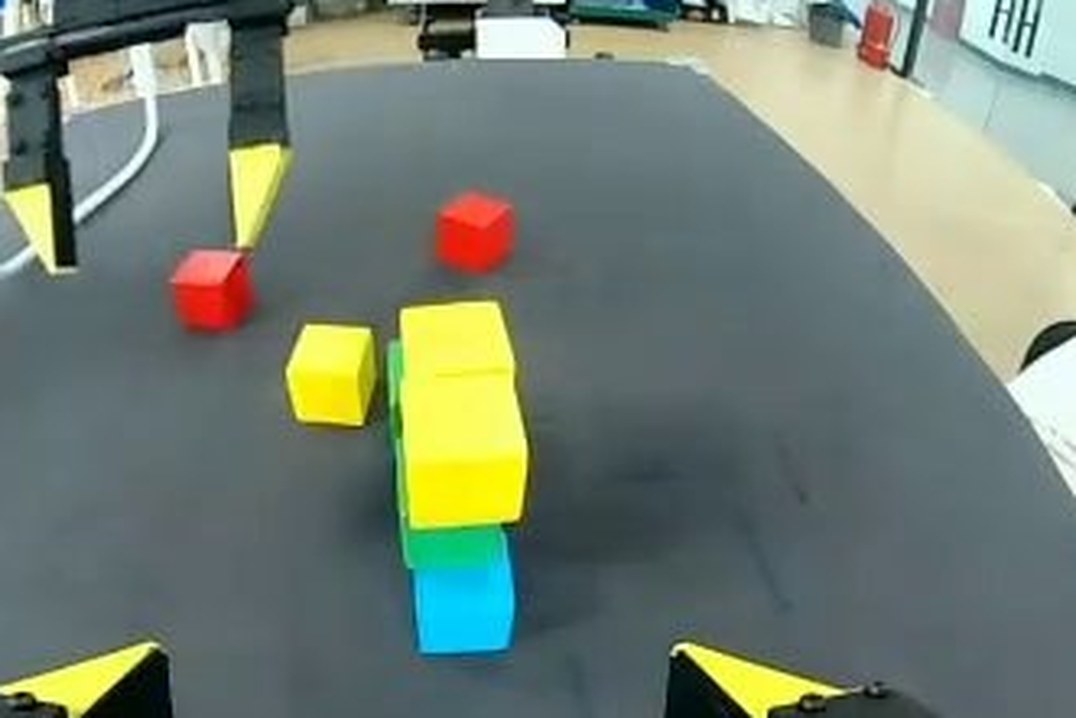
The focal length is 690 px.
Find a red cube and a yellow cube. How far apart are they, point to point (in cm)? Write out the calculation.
Red cube: at (476, 229), depth: about 35.5 cm
Yellow cube: at (333, 375), depth: about 27.8 cm
Difference in the image plane: about 10.3 cm
Depth difference = 35.5 - 27.8 = 7.7 cm
Distance = sqrt(difference in the image plane^2 + depth difference^2) = sqrt(10.3^2 + 7.7^2) = 12.9 cm
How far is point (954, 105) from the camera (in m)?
2.792
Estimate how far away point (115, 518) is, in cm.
26.0
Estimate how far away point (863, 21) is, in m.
3.202
